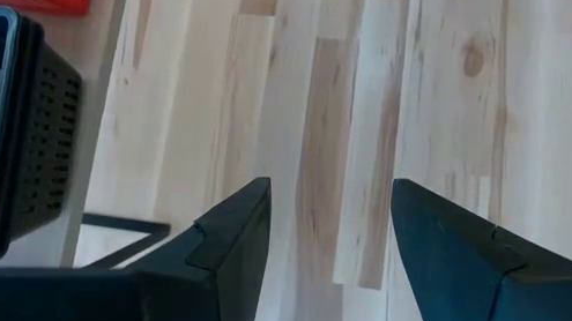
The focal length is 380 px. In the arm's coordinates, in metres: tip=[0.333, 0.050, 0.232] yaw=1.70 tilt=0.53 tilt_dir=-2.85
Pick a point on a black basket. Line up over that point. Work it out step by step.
Black basket: pixel (5, 82)
Going straight down, the gripper lands at: (341, 198)
Offset right in the picture ≈ -0.147 m
Offset up in the picture ≈ 0.050 m
Picture right, in the arm's axes = (cos(yaw), sin(yaw)) = (cos(1.70), sin(1.70)) = (-0.129, 0.992)
Picture up, in the arm's axes = (-sin(yaw), cos(yaw)) = (-0.992, -0.129)
Move = offset right * picture right + offset up * picture up = -0.147 * (-0.129, 0.992) + 0.050 * (-0.992, -0.129) = (-0.031, -0.152) m
Target = tip + move = (0.333, 0.050) + (-0.031, -0.152) = (0.302, -0.102) m
Length of the move = sqrt((-0.031)^2 + (-0.152)^2) = 0.155 m
Lined up to begin with (within 0.02 m)? 0.155 >= 0.02, so no
